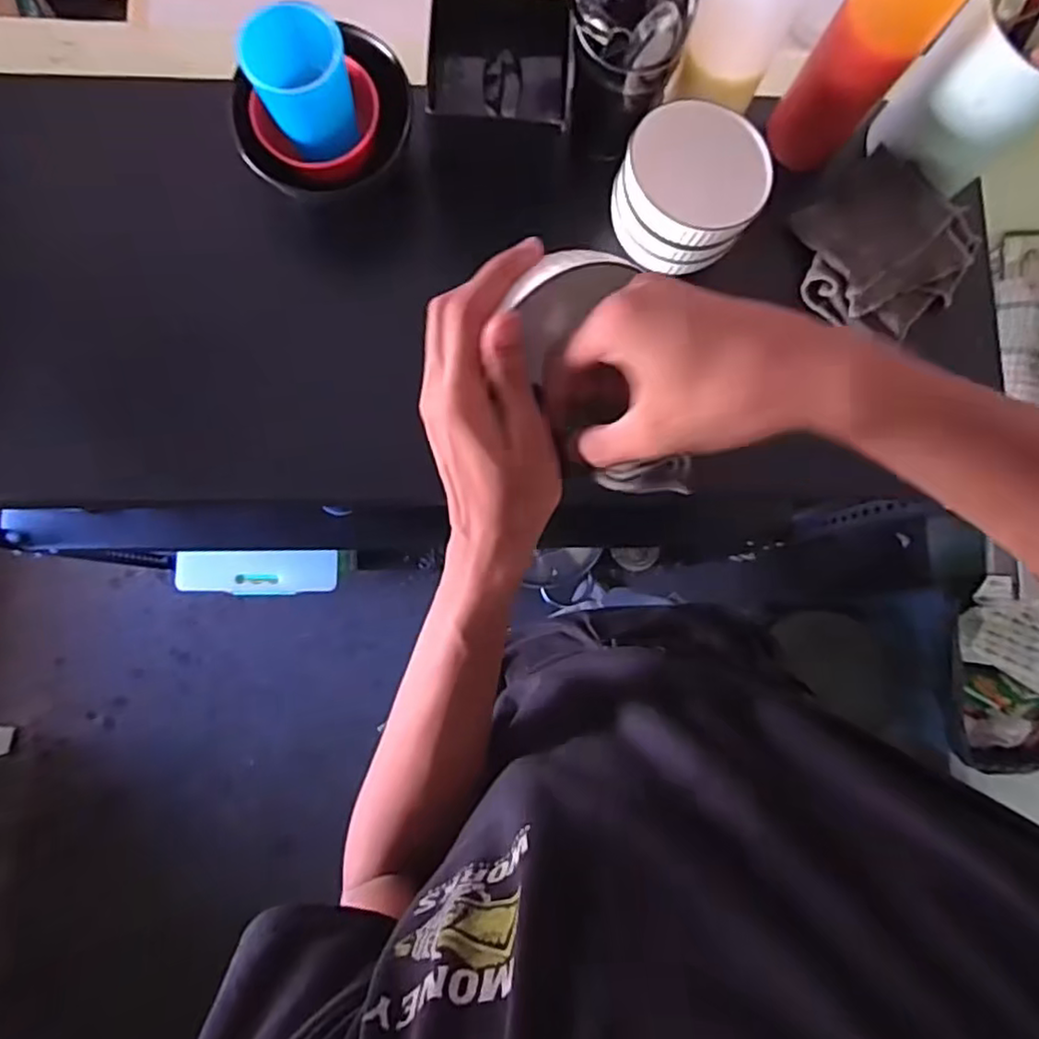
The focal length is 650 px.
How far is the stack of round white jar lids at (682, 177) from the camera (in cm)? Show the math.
Edge pixels: (689, 99), (689, 274)
True size ≈ 14.5 cm
Size in pixels = 274 - 99 = 175 px
Depth = focal length * true size / size in pixels = 650 * 14.5 / 175 = 53.9 cm
